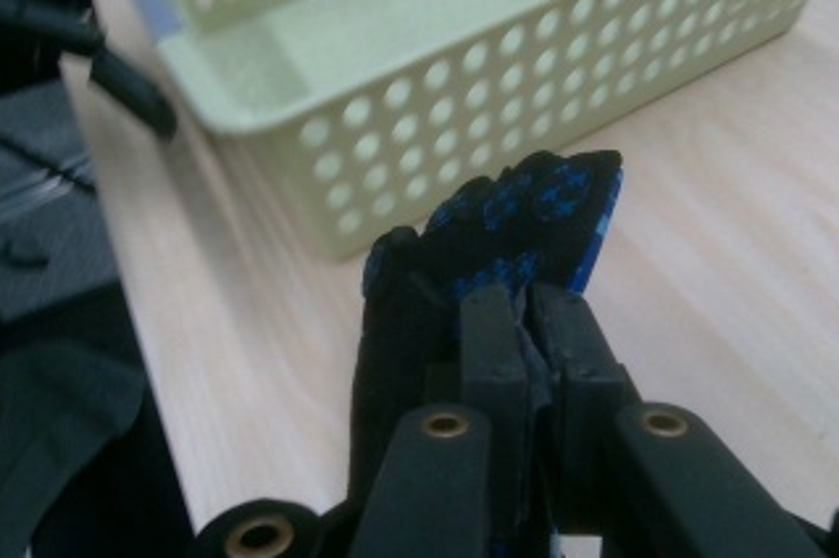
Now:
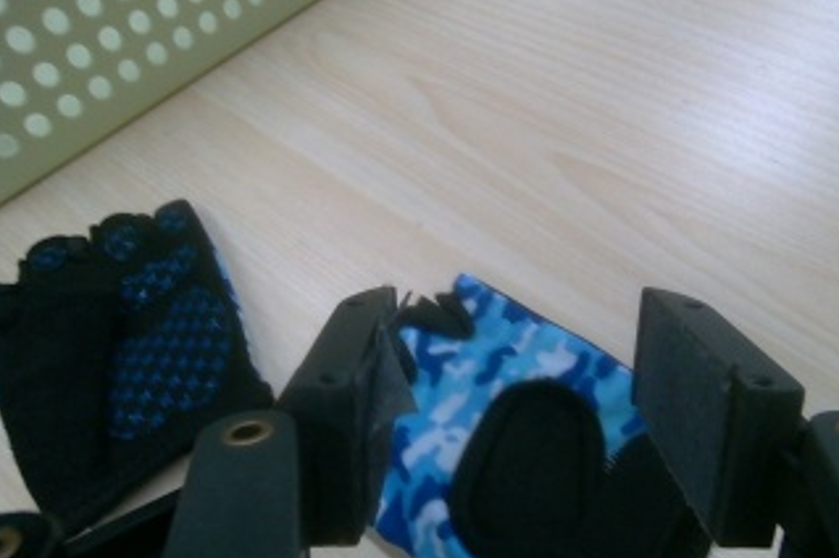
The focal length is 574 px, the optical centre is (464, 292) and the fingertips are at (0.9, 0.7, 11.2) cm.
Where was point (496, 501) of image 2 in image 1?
out of view
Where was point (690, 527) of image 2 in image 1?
out of view
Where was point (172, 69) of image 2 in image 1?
[545, 140]
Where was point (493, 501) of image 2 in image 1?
out of view
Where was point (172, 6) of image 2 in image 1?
[576, 81]
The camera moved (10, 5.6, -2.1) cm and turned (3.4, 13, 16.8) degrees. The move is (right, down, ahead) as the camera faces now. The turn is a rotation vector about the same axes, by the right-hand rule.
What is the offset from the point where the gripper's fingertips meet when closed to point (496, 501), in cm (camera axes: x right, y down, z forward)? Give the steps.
In image 1: out of view, so can't triangulate
Depth by eye ≈ 15.5 cm
Right of the camera = (x − centre x) × depth ÷ focal length = (496 − 464) × 15.5 ÷ 574 = 0.9 cm
Down from the camera = (y − centre y) × depth ÷ focal length = (501 − 292) × 15.5 ÷ 574 = 5.6 cm
From the fingertips = (right, down, depth) − fingertips = (0.9, 5.6, 15.5) − (0.9, 0.7, 11.2) = (0.0, 4.9, 4.3) cm
Between the fingers? no
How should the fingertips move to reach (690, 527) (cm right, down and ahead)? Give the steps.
In image 1: out of view, so can't triangulate
Depth by eye ≈ 15.1 cm
Right of the camera = (x − centre x) × depth ÷ focal length = (690 − 464) × 15.1 ÷ 574 = 5.9 cm
Down from the camera = (y − centre y) × depth ÷ focal length = (527 − 292) × 15.1 ÷ 574 = 6.2 cm
From the fingertips = (right, down, depth) − fingertips = (5.9, 6.2, 15.1) − (0.9, 0.7, 11.2) = (5.0, 5.5, 3.9) cm
Between the fingers? no
